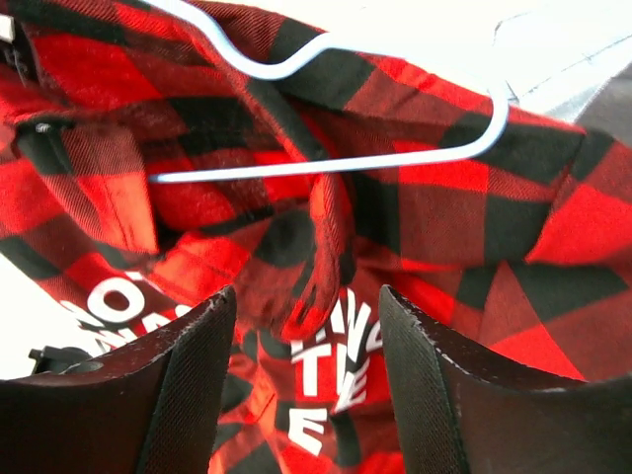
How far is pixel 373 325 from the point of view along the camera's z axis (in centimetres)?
20.7

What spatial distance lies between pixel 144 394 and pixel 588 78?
37.0 centimetres

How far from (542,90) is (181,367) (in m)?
0.360

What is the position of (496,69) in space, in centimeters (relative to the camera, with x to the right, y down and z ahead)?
(18.1, -17.2, 38.6)

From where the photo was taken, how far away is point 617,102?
163 mm

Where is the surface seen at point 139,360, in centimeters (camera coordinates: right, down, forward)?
(-3.6, 2.5, 7.9)

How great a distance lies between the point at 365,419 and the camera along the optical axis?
0.805 feet

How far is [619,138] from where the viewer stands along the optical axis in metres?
0.187

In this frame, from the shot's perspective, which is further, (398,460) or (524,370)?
(398,460)

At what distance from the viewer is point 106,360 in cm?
7.9

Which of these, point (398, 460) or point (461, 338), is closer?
point (461, 338)

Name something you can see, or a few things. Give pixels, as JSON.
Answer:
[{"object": "lettering", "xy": [311, 371]}]

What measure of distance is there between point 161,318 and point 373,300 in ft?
0.540

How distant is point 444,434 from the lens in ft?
0.245

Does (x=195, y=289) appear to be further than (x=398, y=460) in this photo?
No

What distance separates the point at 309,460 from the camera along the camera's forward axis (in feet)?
0.830

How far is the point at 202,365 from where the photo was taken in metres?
0.101

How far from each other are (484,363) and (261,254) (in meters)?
0.120
